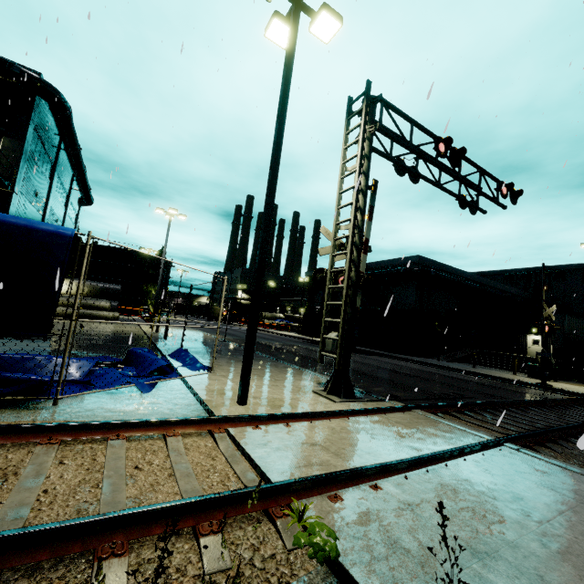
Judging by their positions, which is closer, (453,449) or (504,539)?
(504,539)

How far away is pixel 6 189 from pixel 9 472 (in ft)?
68.2

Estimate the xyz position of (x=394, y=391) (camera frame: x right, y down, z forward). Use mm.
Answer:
(3950, 3844, 11234)

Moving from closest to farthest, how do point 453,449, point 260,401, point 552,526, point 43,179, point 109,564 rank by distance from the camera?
point 109,564, point 552,526, point 453,449, point 260,401, point 43,179

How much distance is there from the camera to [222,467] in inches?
149

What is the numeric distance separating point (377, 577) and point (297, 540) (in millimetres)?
653

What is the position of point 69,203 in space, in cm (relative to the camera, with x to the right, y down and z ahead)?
(-2412, -966, 3170)

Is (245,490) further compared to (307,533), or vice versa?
(245,490)

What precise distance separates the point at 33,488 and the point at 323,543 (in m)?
2.82

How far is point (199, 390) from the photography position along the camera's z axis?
700 cm

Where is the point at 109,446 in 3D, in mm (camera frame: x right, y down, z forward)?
(-2366, 2000, 3775)

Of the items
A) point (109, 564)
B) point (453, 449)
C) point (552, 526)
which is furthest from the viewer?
point (453, 449)

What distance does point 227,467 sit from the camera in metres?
3.81

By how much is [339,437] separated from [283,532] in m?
2.58

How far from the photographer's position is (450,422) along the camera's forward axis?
6.88 meters

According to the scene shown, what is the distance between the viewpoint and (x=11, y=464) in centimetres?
319

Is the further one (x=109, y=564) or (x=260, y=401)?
(x=260, y=401)

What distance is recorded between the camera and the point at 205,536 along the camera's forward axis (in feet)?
8.05

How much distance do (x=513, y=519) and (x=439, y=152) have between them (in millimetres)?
9562

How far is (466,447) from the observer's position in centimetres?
498

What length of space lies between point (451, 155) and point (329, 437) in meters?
9.63

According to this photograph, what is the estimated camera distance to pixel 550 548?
286 cm

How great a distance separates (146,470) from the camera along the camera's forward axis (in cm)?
346
